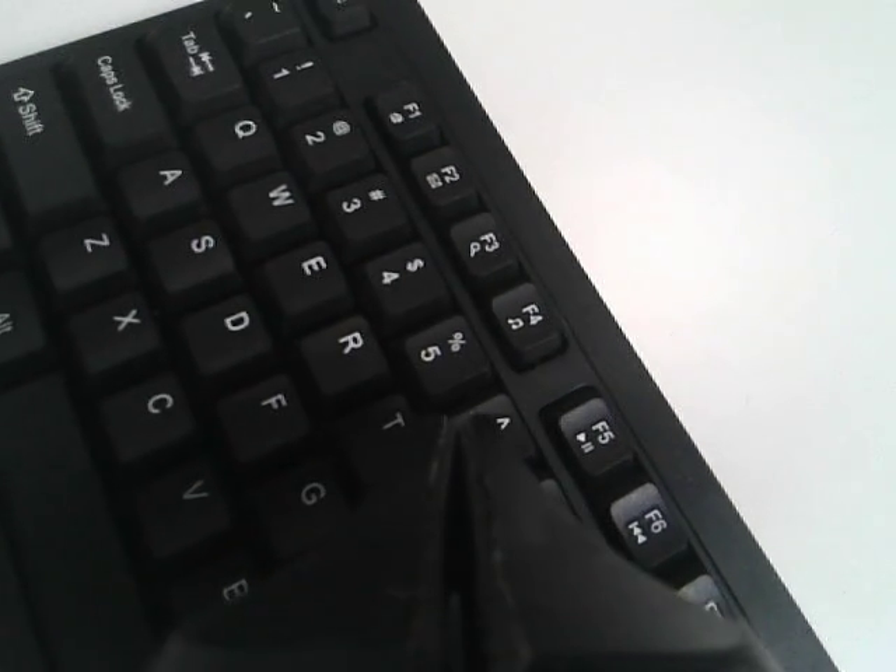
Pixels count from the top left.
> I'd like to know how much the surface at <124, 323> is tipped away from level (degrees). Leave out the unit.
3
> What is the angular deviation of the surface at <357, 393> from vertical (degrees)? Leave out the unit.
68
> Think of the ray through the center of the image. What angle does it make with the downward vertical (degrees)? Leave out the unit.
20
